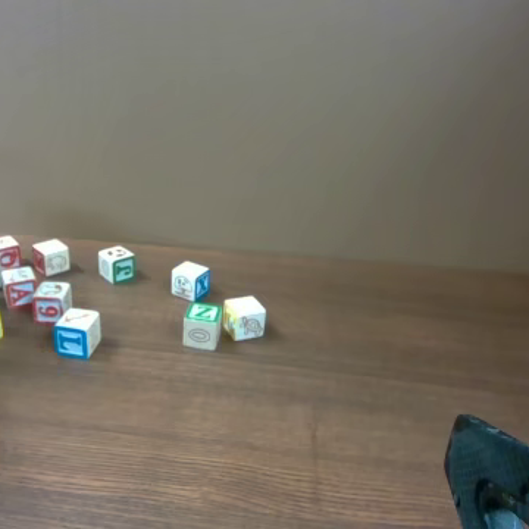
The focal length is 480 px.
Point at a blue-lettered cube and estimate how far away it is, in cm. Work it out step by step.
Pixel: (190, 274)
Opposite edges: (171, 281), (209, 281)
Size in pixels = 209 - 171 = 38 px
Physical size ≈ 4.1 cm
Depth = focal length · physical size / size in pixels = 480 · 4.1 / 38 = 51.8 cm
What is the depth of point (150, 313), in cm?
48.7
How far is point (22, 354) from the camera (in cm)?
41.1
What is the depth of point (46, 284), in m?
0.465
